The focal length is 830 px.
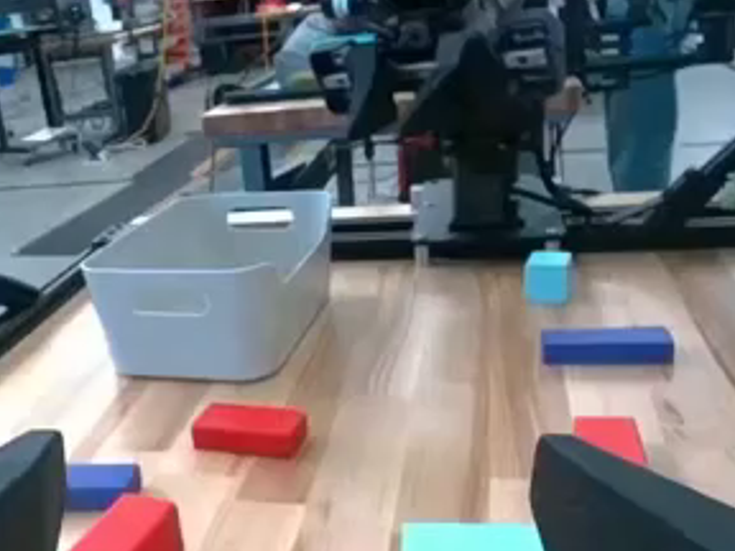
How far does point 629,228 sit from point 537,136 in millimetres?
109

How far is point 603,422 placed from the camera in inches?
17.31

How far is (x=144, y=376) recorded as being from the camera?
0.557 meters

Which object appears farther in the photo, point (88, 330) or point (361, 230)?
point (361, 230)

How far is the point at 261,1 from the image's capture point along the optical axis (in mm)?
4837

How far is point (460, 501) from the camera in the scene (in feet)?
1.342

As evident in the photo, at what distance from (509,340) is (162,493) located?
0.269 metres

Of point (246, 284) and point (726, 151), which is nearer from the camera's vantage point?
point (246, 284)

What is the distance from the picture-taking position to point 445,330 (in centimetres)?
60.6

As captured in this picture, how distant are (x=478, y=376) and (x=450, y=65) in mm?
240

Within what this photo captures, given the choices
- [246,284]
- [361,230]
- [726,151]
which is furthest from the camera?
[361,230]

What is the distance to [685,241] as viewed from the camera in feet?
2.403

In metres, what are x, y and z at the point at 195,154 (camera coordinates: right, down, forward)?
(-1.067, -0.741, 5.040)

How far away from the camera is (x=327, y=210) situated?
2.183ft

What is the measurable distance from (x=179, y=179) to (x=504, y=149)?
4.051 m

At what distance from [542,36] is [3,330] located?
1.512 ft

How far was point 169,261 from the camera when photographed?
657 millimetres

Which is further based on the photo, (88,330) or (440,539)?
(88,330)

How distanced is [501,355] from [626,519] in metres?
0.473

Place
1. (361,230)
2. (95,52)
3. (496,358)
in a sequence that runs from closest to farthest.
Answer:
(496,358), (361,230), (95,52)

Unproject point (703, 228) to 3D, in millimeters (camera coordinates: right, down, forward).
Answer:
(270, -37, 728)

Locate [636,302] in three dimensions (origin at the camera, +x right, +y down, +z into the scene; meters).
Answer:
(0.191, 0.021, 0.633)

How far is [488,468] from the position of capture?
1.436 feet
